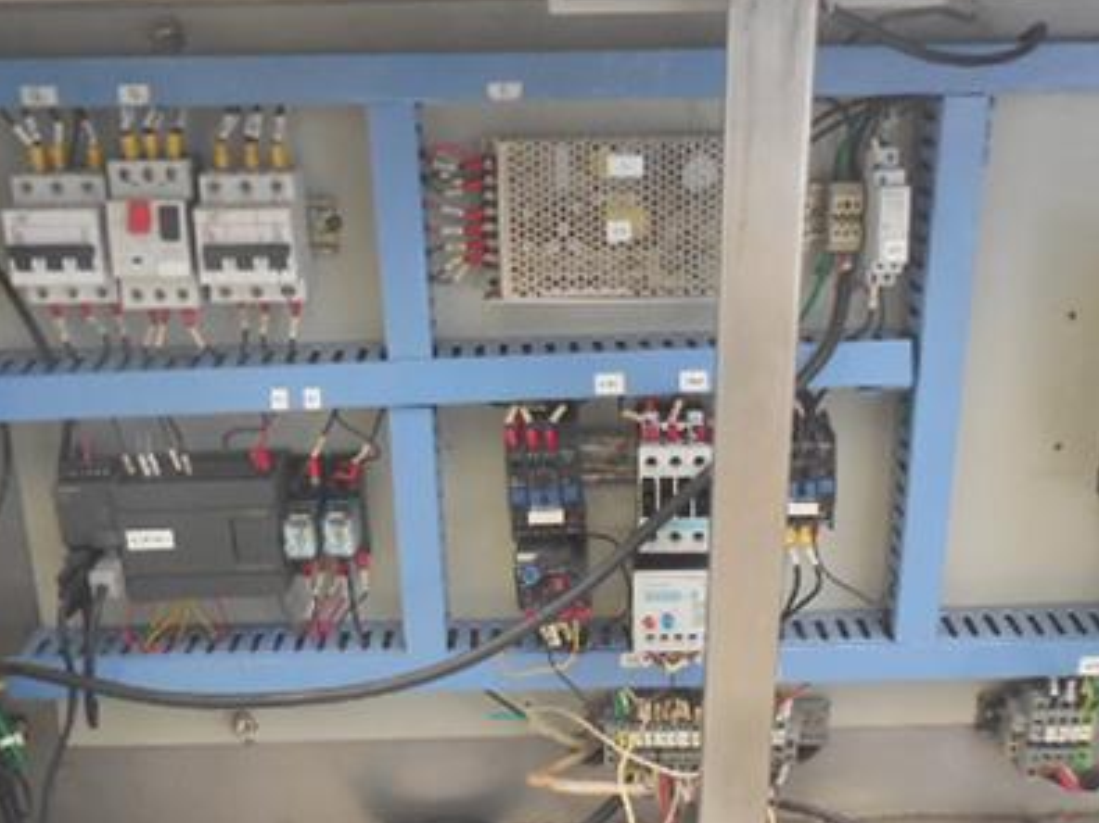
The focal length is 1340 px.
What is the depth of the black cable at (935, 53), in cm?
64.0
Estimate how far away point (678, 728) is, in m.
0.85
